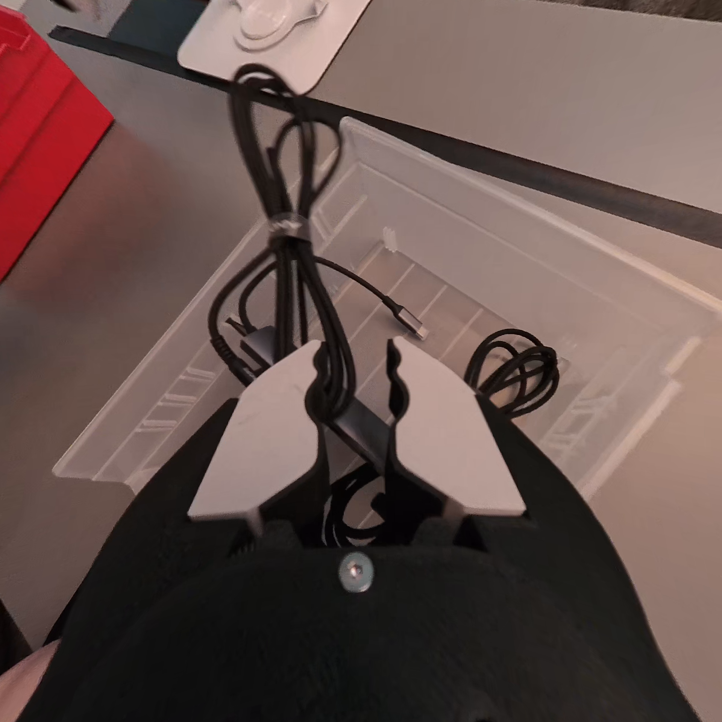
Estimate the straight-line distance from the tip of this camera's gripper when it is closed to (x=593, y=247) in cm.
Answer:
11.3

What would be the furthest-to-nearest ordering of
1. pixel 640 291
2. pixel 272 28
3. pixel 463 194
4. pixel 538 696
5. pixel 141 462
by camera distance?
pixel 272 28 > pixel 141 462 > pixel 463 194 > pixel 640 291 > pixel 538 696

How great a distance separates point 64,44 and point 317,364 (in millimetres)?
758

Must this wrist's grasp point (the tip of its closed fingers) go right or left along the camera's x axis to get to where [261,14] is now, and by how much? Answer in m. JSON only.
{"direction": "left", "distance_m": 0.116}

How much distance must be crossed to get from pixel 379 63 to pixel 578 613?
1.443 ft

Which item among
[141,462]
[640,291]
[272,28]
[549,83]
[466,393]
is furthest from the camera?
[272,28]

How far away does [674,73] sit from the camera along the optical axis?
0.240m

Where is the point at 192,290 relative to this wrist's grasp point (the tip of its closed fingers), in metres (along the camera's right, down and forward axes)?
(-0.175, -0.066, 0.172)

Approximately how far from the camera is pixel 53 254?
1.253ft

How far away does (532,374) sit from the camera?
0.208m

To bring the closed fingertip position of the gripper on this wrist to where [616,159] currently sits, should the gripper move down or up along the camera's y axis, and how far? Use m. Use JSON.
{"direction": "up", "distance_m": 0.152}

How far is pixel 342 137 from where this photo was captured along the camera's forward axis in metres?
0.186

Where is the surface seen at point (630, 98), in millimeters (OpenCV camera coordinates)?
(218, -212, 245)

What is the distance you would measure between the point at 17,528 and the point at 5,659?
113mm

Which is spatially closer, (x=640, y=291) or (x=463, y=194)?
(x=640, y=291)

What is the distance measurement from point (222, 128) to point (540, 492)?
0.460m

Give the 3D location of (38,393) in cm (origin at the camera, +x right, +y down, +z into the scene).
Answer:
(-36.2, 3.7, 34.1)

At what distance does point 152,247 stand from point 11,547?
341 mm

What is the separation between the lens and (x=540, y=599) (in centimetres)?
4.7

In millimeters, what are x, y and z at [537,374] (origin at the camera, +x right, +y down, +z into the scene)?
(128, 10, 220)

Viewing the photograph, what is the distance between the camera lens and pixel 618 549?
0.192 m

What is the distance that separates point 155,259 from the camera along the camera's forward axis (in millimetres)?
338

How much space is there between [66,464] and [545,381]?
0.306 metres

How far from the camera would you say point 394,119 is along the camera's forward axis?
0.297 metres

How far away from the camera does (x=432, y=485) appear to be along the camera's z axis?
6.8cm

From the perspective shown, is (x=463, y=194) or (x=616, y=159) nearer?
(x=463, y=194)
